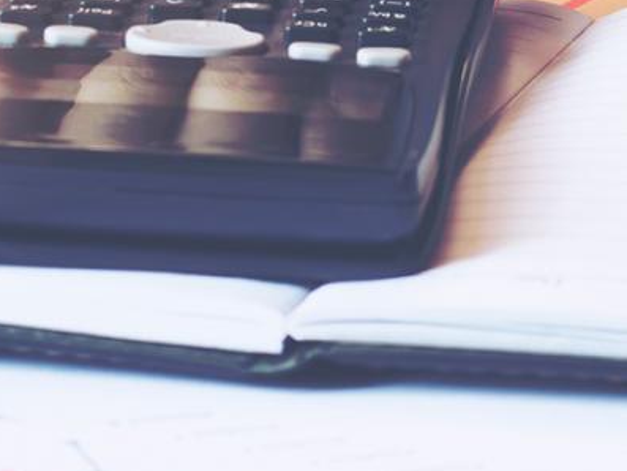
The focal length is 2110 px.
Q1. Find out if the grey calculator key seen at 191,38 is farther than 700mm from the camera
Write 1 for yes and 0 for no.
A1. 0

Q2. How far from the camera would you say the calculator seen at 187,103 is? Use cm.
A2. I'd estimate 29.4cm.

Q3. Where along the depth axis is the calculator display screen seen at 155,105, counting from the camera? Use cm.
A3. It's about 29.4cm away.

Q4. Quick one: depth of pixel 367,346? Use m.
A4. 0.270m from the camera.

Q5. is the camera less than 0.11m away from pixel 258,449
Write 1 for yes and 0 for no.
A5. 0

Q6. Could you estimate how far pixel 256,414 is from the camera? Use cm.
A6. That's 27.0cm.

